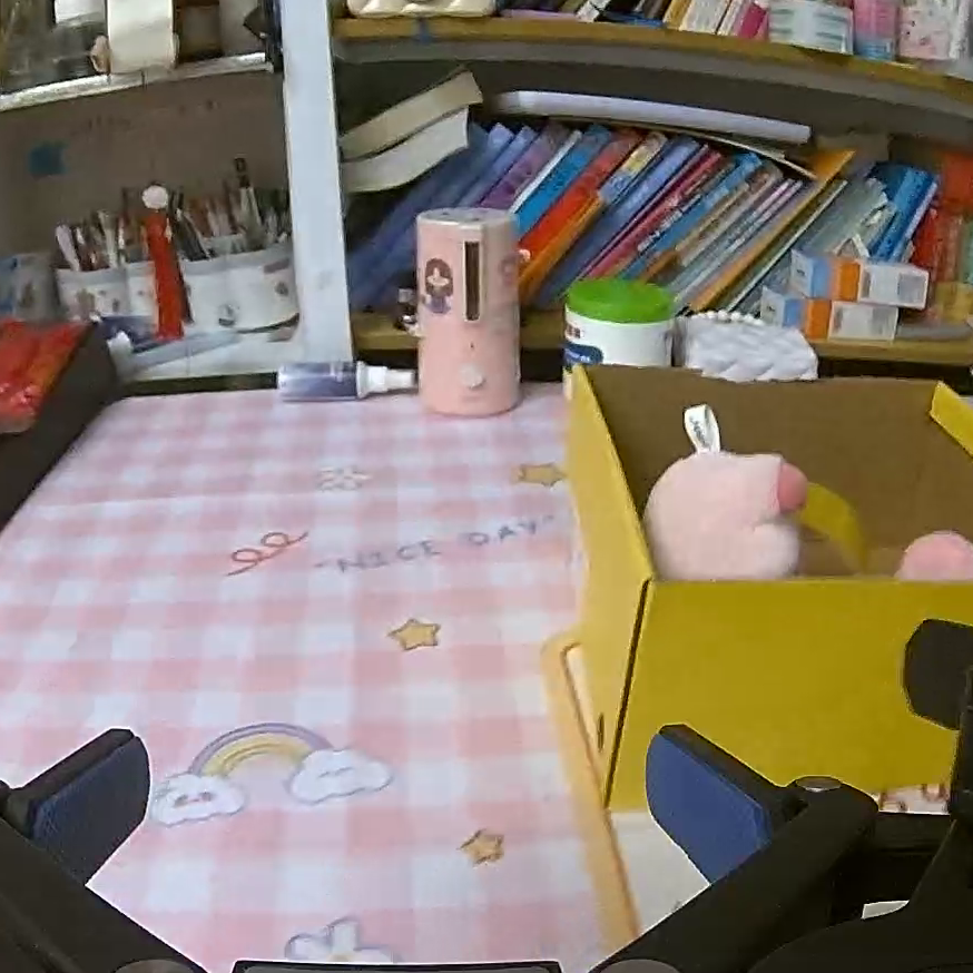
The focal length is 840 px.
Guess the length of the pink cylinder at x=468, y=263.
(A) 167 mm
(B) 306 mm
A
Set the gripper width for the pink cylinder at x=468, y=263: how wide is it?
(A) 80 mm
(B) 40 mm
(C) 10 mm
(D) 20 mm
A
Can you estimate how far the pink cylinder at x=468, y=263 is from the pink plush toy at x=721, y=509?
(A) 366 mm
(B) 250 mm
A
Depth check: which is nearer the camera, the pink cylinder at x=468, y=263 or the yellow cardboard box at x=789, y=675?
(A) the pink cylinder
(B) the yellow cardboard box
B
